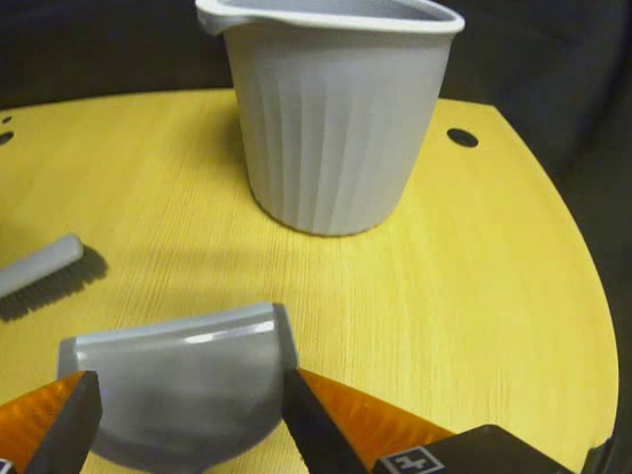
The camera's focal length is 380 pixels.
Query: What's the depth of point (492, 305) in this frame? Tell me briefly.
Result: Along the camera's viewing axis, point (492, 305) is 344mm out.
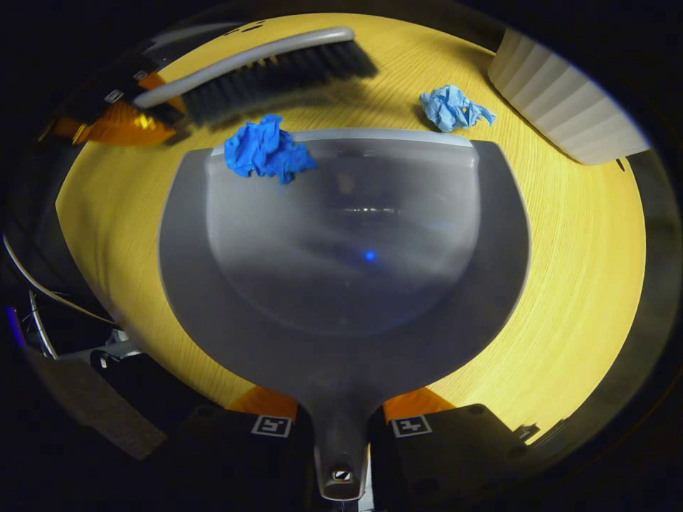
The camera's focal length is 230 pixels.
Query: What's the depth of point (234, 208) in this frame? Tell me briefly.
Result: Along the camera's viewing axis, point (234, 208) is 139mm out.
